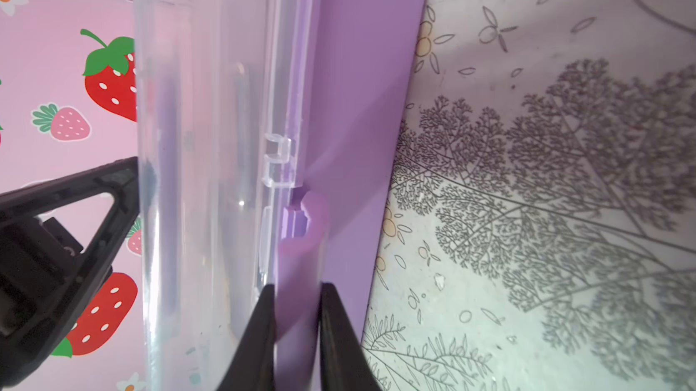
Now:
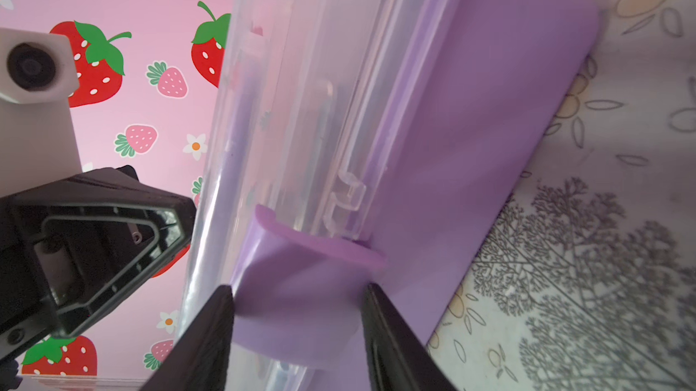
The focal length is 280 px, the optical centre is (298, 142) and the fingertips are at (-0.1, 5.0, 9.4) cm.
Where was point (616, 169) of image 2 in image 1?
[460, 80]
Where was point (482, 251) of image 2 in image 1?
[396, 176]
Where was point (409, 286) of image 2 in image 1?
[347, 225]
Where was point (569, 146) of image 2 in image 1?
[431, 74]
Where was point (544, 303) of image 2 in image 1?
[443, 194]
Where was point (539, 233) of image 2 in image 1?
[428, 145]
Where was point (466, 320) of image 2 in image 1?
[399, 235]
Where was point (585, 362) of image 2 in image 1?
[473, 222]
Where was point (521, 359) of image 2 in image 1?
[439, 242]
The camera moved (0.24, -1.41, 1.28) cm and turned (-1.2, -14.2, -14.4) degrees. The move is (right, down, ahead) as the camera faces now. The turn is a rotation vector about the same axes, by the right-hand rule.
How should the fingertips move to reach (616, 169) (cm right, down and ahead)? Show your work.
Same point in image 1: (460, 80)
Lens distortion: small, but non-square pixels can throw off triangulation
Depth by eye ≈ 9.1 cm
Right of the camera = (x - centre x) · depth / focal length = (616 - 298) · 9.1 / 280 = 10.3 cm
Down from the camera = (y - centre y) · depth / focal length = (169 - 142) · 9.1 / 280 = 0.9 cm
From the fingertips = (right, down, depth) - fingertips = (10.3, 0.9, 9.1) - (-0.1, 5.0, 9.4) = (10.4, -4.1, -0.3) cm
Is that point where the fingertips would close? no
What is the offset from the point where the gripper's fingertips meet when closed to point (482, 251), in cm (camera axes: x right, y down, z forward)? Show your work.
Same point in image 1: (396, 176)
Lens distortion: small, but non-square pixels can throw off triangulation
Depth by eye ≈ 13.0 cm
Right of the camera ≈ 8.5 cm
Down from the camera ≈ 4.8 cm
From the fingertips = (right, down, depth) - fingertips = (8.5, 4.8, 13.0) - (-0.1, 5.0, 9.4) = (8.6, -0.2, 3.6) cm
Is that point where the fingertips would close? no
